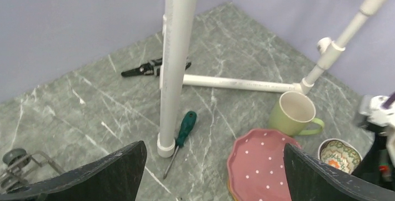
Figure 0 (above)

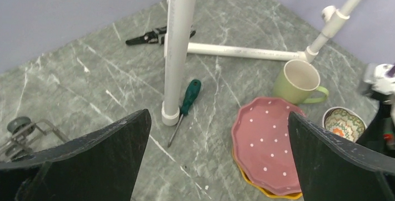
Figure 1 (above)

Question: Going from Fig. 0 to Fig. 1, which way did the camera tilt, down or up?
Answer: Down.

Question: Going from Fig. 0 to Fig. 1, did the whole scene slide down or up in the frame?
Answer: Up.

